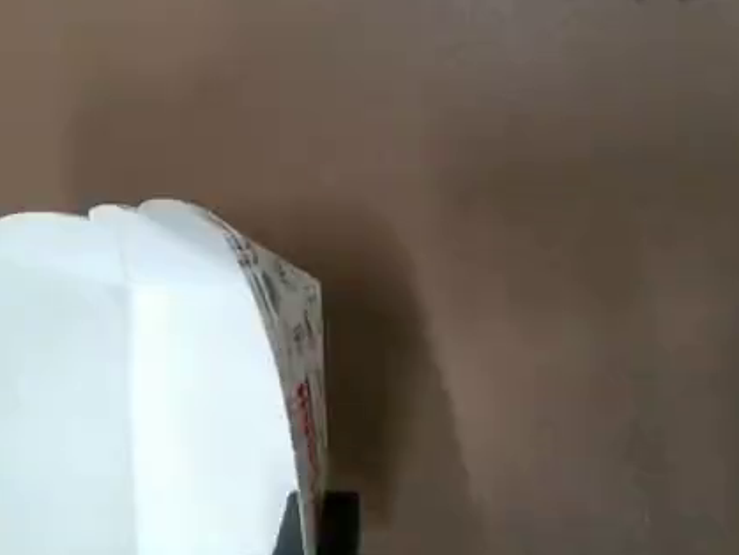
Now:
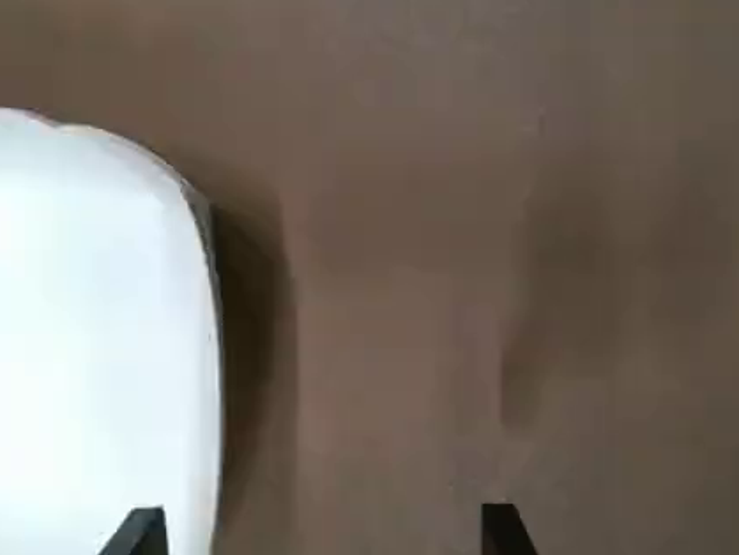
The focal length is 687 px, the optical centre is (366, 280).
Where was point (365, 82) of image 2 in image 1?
[513, 133]
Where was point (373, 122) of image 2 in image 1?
[527, 173]
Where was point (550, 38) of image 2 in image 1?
[714, 56]
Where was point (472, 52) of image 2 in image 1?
[627, 85]
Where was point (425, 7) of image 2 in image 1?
[568, 47]
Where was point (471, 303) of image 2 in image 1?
[656, 346]
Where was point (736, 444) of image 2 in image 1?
out of view
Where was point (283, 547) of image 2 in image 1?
out of view
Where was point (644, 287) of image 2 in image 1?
out of view
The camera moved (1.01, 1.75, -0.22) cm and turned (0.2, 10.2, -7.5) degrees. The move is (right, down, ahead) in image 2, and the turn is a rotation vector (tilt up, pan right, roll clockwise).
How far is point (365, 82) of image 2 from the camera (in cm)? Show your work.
In image 1: (513, 133)
Lens distortion: small
With the camera's turn undone = (513, 133) rotated by (-0.2, -10.2, 7.5) degrees = (406, 151)
Disparity in y = 151 - 82 = 69 px
Pixels from centre = 151 - 280 = -129 px
Depth = (focal length · move down - pixels from centre · move ahead) / disparity = (687 · 1.75 - (-129) · (-0.22)) / 69 = (1202.25 - 28.38) / 69 = 1173.87 / 69 = 17.0 cm
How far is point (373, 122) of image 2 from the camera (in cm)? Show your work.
In image 1: (527, 173)
Lens distortion: small
With the camera's turn undone = (527, 173) rotated by (-0.2, -10.2, 7.5) degrees = (414, 192)
Disparity in y = 192 - 122 = 70 px
Pixels from centre = 192 - 280 = -88 px
Depth = (focal length · move down - pixels from centre · move ahead) / disparity = (687 · 1.75 - (-88) · (-0.22)) / 70 = (1202.25 - 19.36) / 70 = 1182.89 / 70 = 16.9 cm
